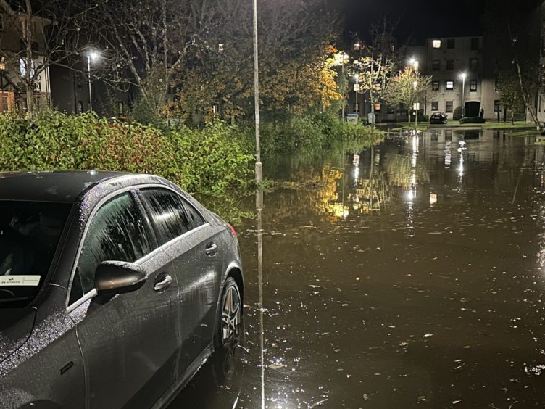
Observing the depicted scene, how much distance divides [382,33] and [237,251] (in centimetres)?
7159

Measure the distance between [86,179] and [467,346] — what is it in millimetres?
3511

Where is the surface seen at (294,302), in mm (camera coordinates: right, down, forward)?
(241, 1069, 6937)

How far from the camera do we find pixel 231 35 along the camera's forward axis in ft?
96.0

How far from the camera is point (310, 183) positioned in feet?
58.3

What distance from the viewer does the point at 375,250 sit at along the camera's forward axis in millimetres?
9306

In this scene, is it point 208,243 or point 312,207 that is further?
point 312,207

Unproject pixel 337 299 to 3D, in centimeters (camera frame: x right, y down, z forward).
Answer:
(72, 105, 704)

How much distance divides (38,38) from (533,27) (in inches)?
1752

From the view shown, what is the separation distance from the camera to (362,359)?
532 centimetres

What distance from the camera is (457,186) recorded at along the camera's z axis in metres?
16.5

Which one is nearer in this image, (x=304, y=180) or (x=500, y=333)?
(x=500, y=333)

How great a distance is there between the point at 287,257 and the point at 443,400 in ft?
15.3

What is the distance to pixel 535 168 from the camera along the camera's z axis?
2129 cm

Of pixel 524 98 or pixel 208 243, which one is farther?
pixel 524 98

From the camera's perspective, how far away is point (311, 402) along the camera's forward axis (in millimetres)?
4532

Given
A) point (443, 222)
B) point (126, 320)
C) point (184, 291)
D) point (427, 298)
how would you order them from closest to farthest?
point (126, 320)
point (184, 291)
point (427, 298)
point (443, 222)

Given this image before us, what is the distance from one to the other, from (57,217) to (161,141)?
10.7m

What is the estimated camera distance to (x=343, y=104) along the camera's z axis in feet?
154

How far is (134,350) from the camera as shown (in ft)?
11.8

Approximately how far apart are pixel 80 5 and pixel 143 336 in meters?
25.9

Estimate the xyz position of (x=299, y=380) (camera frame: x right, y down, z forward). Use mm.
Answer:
(210, 1357, 4921)

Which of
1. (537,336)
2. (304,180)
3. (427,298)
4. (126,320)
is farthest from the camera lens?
(304,180)
